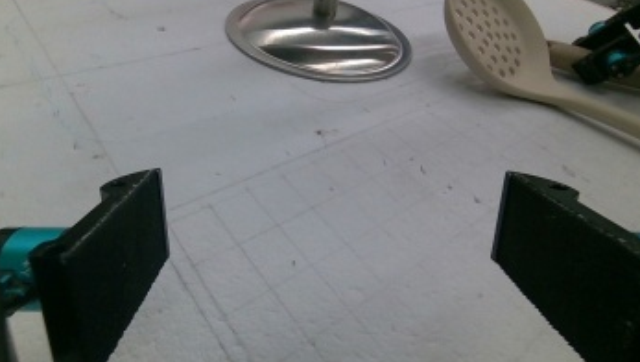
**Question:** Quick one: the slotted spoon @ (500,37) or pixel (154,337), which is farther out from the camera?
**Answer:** the slotted spoon @ (500,37)

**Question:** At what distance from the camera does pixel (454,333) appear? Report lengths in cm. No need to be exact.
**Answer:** about 15 centimetres

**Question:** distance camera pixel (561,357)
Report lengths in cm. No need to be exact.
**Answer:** about 16 centimetres

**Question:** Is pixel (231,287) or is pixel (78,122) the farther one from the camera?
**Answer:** pixel (78,122)

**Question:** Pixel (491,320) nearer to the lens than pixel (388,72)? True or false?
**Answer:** true

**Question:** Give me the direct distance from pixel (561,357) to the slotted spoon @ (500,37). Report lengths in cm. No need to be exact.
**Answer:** about 23 centimetres

